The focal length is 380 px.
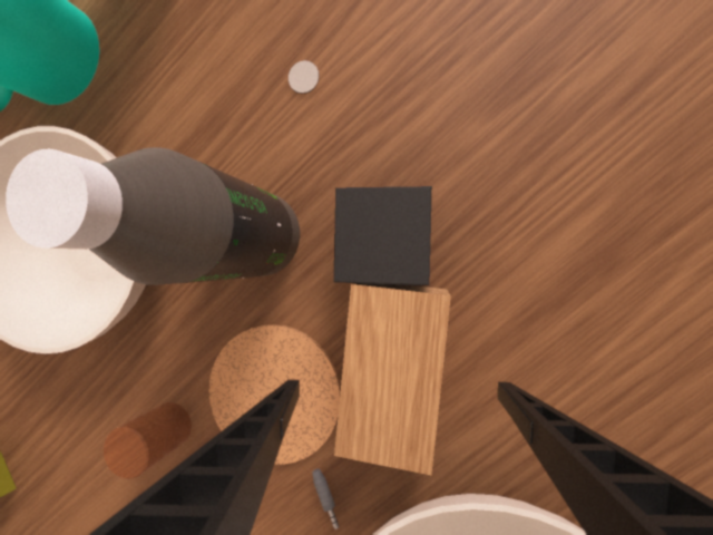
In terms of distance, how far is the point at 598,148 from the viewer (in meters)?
0.222

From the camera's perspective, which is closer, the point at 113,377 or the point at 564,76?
the point at 564,76

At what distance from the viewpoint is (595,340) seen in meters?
0.223

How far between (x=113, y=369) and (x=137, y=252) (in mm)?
196

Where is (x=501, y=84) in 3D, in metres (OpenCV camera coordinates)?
(0.088, -0.111, 0.231)

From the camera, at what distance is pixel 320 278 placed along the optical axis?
254 millimetres

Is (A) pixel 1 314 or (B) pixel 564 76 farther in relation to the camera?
(A) pixel 1 314

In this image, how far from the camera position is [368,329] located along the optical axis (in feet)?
0.652

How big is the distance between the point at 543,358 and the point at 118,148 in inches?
12.82

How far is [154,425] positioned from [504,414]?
0.723 ft

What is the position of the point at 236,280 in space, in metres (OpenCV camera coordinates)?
(-0.083, 0.009, 0.266)

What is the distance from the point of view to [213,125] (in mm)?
268

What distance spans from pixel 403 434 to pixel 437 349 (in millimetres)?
47

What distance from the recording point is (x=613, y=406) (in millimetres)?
222

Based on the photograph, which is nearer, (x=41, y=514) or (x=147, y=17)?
(x=147, y=17)

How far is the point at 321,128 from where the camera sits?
253 millimetres

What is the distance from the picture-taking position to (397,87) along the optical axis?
243 mm
